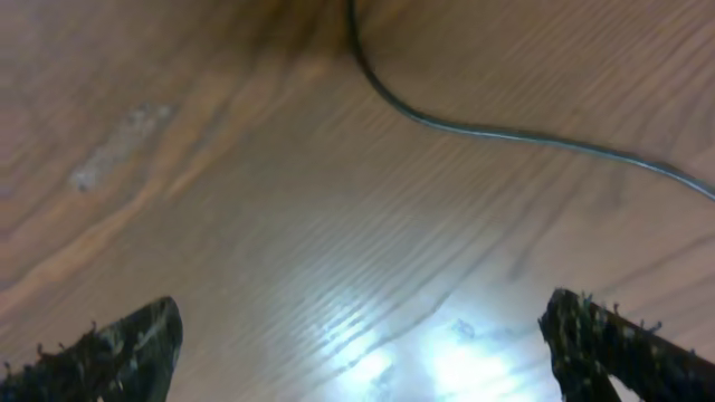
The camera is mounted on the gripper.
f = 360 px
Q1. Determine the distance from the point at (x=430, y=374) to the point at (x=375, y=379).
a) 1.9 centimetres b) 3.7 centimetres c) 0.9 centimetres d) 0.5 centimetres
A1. b

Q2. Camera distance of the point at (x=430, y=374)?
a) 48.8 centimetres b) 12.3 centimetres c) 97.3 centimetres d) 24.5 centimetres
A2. d

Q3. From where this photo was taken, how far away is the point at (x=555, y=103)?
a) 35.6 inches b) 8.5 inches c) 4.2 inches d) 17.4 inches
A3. b

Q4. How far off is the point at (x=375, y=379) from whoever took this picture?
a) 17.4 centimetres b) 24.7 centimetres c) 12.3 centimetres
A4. b

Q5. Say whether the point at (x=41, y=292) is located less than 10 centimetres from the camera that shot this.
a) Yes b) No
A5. b

